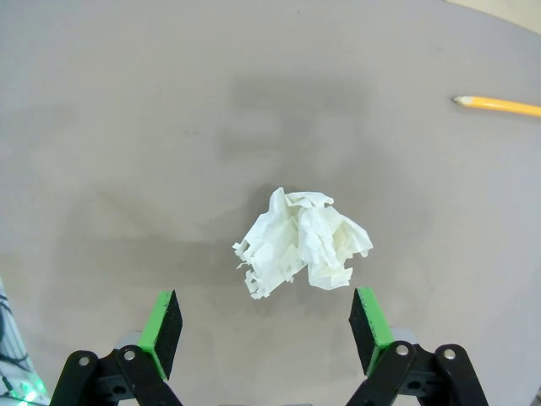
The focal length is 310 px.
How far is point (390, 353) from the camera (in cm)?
8.5
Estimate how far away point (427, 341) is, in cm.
20.5
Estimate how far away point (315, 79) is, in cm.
16.7
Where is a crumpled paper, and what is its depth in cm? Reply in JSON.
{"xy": [302, 243], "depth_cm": 15.9}
